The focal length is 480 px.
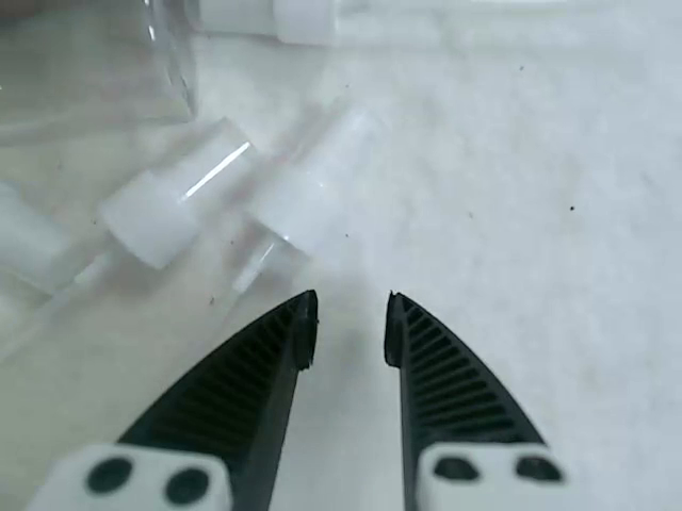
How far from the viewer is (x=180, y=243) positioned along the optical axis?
0.436 feet

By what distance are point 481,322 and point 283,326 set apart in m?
0.06

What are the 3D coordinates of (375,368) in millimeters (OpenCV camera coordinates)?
(7, 34, 143)

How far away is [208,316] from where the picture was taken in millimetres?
144

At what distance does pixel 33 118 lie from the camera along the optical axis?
0.15 meters

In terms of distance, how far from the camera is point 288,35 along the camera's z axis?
140 mm

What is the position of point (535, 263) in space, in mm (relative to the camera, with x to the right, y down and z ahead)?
(56, 2, 146)

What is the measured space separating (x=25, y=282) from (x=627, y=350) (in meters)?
0.18

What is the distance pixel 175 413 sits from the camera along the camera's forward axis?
3.45 inches

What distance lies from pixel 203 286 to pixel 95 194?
4.3 centimetres

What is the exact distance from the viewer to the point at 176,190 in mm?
129

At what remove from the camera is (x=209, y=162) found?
132 millimetres

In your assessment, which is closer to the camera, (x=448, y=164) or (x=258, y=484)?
(x=258, y=484)

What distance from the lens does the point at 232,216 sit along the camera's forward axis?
0.15m

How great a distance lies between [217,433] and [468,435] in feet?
0.14

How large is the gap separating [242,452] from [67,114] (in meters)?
0.12

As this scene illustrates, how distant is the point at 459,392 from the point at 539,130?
3.63 inches

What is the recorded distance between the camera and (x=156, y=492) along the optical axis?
0.219ft

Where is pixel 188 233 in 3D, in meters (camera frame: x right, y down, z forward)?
(-0.045, -0.006, 0.133)

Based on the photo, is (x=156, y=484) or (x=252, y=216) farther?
(x=252, y=216)
